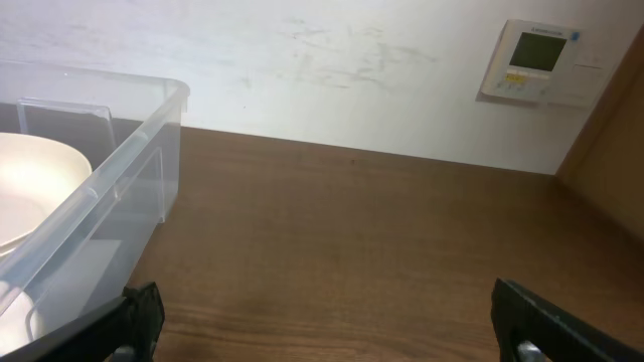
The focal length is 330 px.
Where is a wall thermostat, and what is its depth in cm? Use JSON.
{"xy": [533, 71], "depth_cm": 55.5}
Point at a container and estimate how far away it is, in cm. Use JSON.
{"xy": [108, 114], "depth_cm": 37.3}
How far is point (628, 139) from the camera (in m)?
0.543
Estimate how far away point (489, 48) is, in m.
0.540
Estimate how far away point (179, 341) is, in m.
0.254
